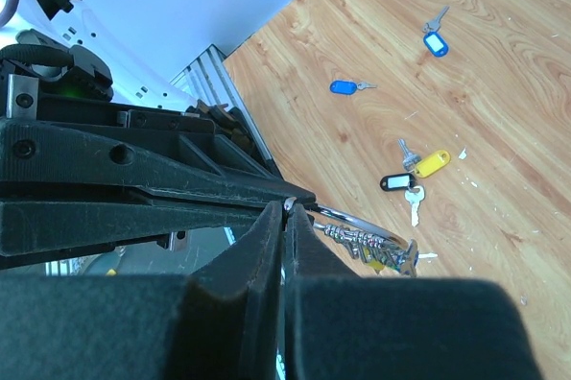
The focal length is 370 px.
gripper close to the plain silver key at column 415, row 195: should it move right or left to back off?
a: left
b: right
a: left
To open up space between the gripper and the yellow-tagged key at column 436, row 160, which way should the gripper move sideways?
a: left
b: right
a: left
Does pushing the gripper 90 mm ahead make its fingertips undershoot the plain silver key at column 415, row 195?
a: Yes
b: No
a: Yes
